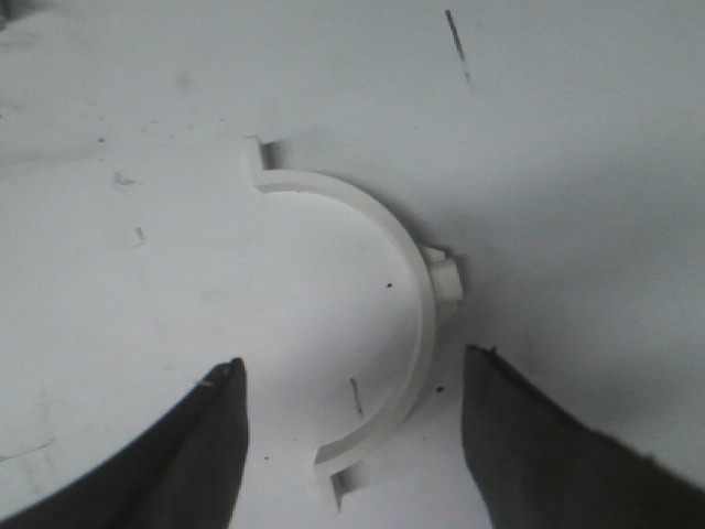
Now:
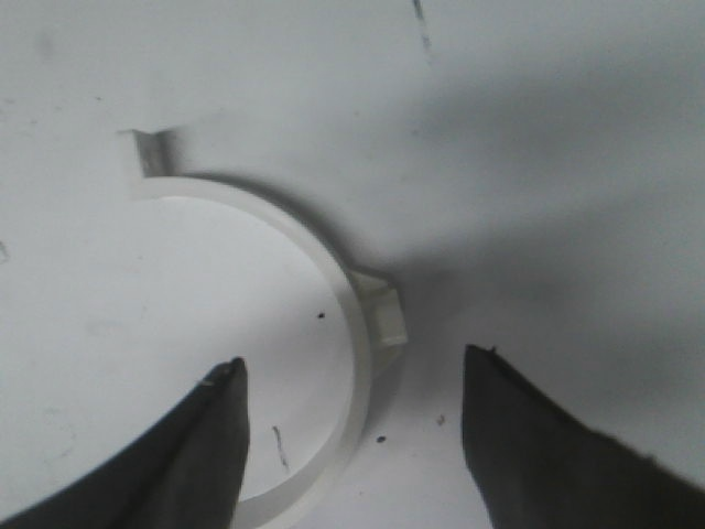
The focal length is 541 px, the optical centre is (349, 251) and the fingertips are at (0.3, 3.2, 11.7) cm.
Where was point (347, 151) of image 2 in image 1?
[411, 156]
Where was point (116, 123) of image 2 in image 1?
[236, 136]
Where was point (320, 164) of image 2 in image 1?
[391, 166]
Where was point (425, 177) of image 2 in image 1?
[471, 176]
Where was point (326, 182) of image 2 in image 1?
[396, 179]
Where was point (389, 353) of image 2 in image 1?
[448, 307]
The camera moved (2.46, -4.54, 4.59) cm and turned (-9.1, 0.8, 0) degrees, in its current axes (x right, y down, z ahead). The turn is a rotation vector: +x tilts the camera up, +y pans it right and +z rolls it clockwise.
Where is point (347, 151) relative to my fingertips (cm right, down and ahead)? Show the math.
Match in image 1: (411, 156)
Lens distortion: small
Without the rotation = (411, 156) rotated by (9.1, -0.8, 0) degrees = (406, 64)
Shift in y = 64 - 151 = -87 px
Pixels from centre = 64 - 251 = -187 px
Depth = (focal length · move down - pixels from centre · move ahead) / shift = (541 · (-4.54) - (-187) · 4.59) / (-87) = (-2456.14 - (-858.33)) / (-87) = -1597.81 / (-87) = 18.4 cm
Right of the camera = (x - centre x) · depth / focal length = (347 - 349) · 18.4 / 541 = -0.1 cm
Down from the camera = (y - centre y) · depth / focal length = (151 - 251) · 18.4 / 541 = -3.4 cm
Offset = (right, down, depth) - fingertips = (-0.1, -3.4, 18.4) - (0.3, 3.2, 11.7) = (-0.4, -6.6, 6.7) cm
Between the fingers? no
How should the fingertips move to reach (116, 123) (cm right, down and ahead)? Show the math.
Match in image 1: (236, 136)
Lens distortion: small
Without the rotation = (236, 136) rotated by (9.1, -0.8, 0) degrees = (222, 42)
Shift in x = 222 - 116 = 106 px
Pixels from centre = 222 - 349 = -127 px
Depth = (focal length · move right - pixels from centre · move ahead) / shift = (541 · 2.46 - (-127) · 4.59) / 106 = (1330.86 - (-582.93)) / 106 = 1913.79 / 106 = 18.1 cm
Right of the camera = (x - centre x) · depth / focal length = (116 - 349) · 18.1 / 541 = -7.8 cm
Down from the camera = (y - centre y) · depth / focal length = (123 - 251) · 18.1 / 541 = -4.3 cm
Offset = (right, down, depth) - fingertips = (-7.8, -4.3, 18.1) - (0.3, 3.2, 11.7) = (-8.1, -7.5, 6.4) cm
Between the fingers? no
